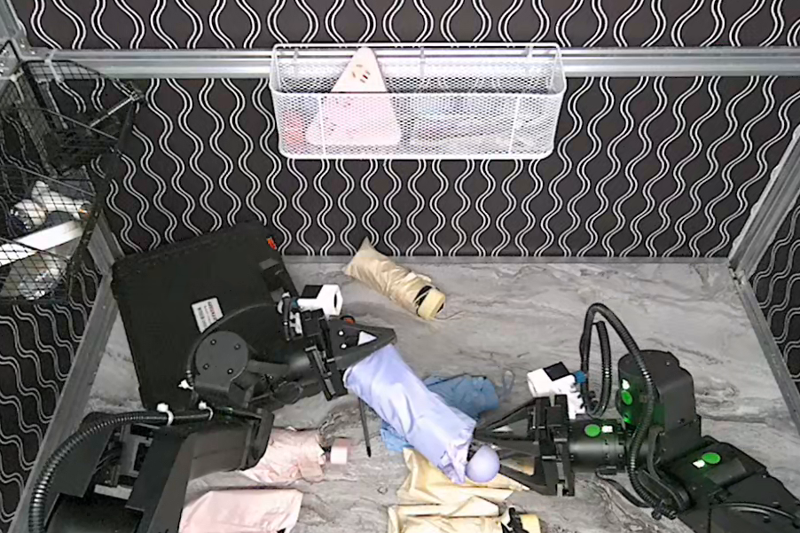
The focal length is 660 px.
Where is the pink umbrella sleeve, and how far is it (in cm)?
(256, 516), 87.3 cm
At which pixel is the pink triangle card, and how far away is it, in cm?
(338, 121), 89.6 cm
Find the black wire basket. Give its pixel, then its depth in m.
(10, 213), 0.858 m
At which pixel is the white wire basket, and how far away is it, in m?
(422, 116), 0.975 m
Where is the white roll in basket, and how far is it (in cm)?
(43, 230), 77.2 cm
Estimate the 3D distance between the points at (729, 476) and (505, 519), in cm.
34.1
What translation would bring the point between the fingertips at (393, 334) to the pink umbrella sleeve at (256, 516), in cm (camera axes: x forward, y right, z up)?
8.5, -18.0, -24.0
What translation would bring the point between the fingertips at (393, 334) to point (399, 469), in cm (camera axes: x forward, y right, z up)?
17.5, 0.9, -19.7
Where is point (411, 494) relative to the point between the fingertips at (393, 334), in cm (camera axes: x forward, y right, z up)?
13.8, 2.6, -22.4
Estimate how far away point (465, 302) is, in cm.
117.6
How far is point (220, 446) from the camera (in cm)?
66.2
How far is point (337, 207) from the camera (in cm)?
119.2
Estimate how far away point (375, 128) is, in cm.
89.9
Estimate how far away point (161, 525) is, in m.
0.510
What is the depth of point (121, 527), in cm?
49.5
